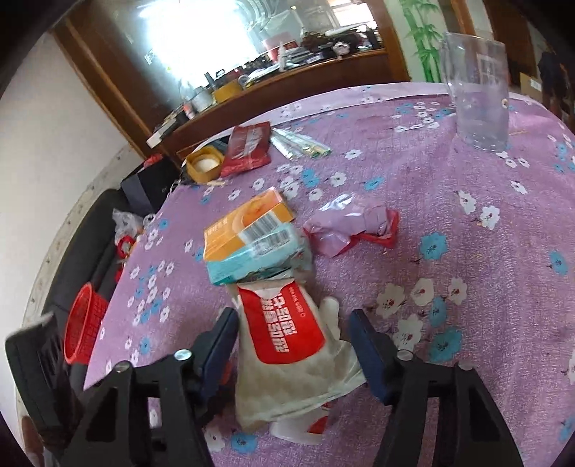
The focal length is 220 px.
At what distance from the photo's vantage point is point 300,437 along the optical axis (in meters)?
0.096

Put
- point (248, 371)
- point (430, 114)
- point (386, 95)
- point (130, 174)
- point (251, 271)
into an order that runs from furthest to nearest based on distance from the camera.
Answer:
point (130, 174), point (386, 95), point (430, 114), point (251, 271), point (248, 371)

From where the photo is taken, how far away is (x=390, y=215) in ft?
0.543

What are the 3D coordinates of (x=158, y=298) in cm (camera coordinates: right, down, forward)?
(-17.7, 6.0, 25.4)

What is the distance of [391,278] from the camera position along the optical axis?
150mm

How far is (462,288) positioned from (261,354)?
138 mm

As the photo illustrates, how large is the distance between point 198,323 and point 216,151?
12.60 inches

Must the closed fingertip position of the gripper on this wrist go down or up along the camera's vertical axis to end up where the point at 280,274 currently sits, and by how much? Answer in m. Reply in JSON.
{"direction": "up", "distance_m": 0.023}

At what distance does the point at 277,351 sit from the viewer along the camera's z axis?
0.102m

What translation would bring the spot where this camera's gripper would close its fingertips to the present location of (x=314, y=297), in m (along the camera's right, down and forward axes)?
(0.018, -0.003, 0.039)

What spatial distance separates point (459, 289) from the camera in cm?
12.0

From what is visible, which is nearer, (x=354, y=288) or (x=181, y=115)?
(x=354, y=288)

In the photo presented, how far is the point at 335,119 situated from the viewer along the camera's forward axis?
13.38 inches

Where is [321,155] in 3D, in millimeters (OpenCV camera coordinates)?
(42, -135, 280)

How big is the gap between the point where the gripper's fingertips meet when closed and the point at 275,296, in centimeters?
1.5

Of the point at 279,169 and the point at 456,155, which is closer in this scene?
the point at 456,155

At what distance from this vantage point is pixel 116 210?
93.0 cm

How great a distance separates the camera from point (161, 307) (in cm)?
24.1

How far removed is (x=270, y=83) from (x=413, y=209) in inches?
24.73

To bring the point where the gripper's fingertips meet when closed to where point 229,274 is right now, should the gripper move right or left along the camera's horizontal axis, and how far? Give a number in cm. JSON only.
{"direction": "left", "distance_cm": 4.3}

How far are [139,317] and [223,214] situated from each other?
0.635 feet

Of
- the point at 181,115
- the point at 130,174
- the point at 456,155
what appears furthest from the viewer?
the point at 130,174

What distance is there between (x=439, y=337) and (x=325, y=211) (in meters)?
0.124

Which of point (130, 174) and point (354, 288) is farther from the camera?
point (130, 174)

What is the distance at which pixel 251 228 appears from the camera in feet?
0.701

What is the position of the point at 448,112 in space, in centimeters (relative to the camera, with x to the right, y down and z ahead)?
(25.8, -23.2, 23.4)

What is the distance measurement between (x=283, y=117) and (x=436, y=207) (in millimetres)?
396
